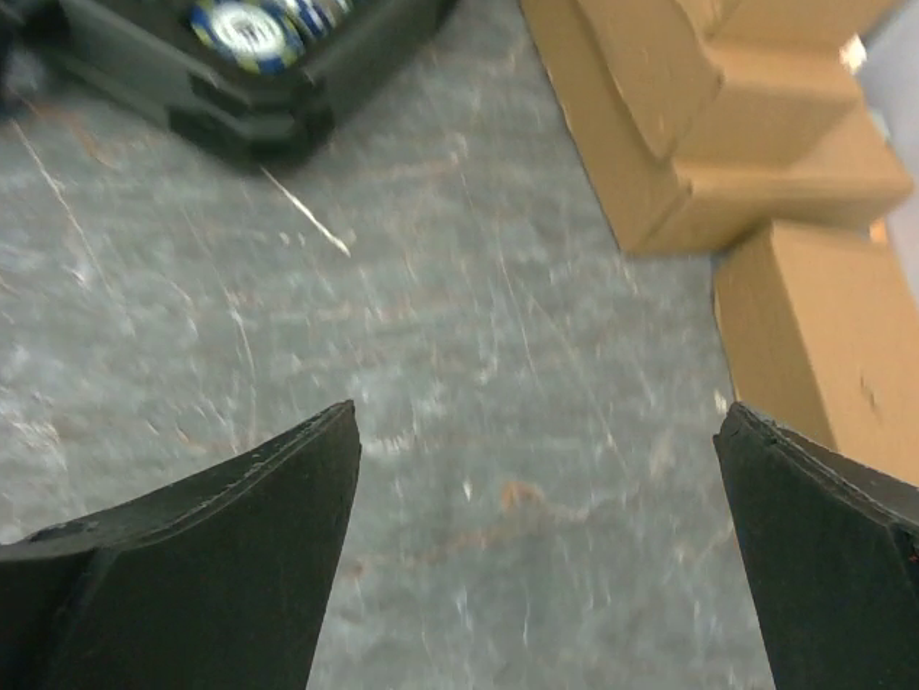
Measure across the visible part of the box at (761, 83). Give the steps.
Actual size ≈ 12.2 cm
Endpoints: (609, 71), (860, 91)
Size in pixels = √((860 − 609)² + (91 − 71)²) = 252 px
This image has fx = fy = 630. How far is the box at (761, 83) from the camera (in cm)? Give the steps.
Depth = focal length × actual size / size in pixels = 630 × 12.2 / 252 = 30.5 cm
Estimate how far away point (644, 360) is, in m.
0.322
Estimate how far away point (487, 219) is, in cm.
32.8
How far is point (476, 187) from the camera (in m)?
0.335
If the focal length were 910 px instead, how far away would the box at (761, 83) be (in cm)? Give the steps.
Depth = focal length × actual size / size in pixels = 910 × 12.2 / 252 = 44.1 cm
